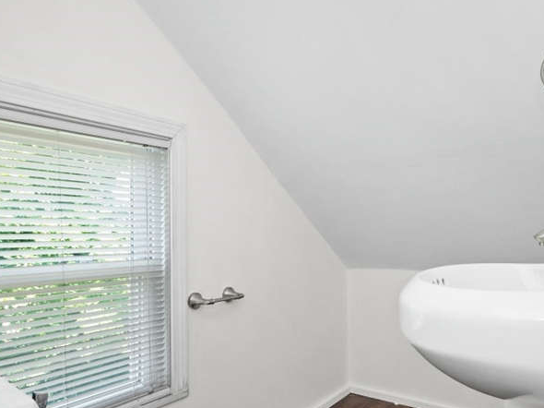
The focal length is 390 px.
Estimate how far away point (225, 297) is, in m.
1.422
